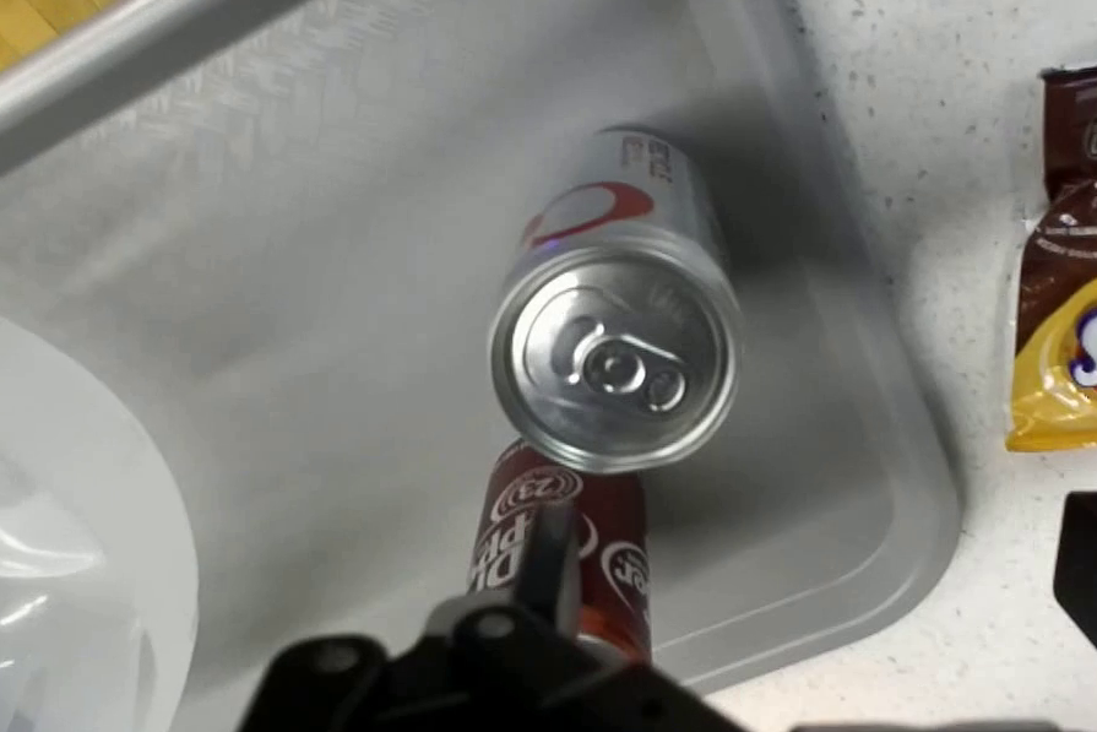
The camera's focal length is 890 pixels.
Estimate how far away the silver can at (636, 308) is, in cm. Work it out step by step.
Physical span ≈ 4.7 cm
Edge pixels: (512, 271), (740, 339)
Span in the image = sqrt((740 - 512)^2 + (339 - 271)^2) = 238 px
Depth = focal length * physical span / span in the image = 890 * 4.7 / 238 = 17.6 cm
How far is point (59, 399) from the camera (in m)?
0.25
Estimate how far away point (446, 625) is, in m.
0.12
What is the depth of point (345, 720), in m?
0.09
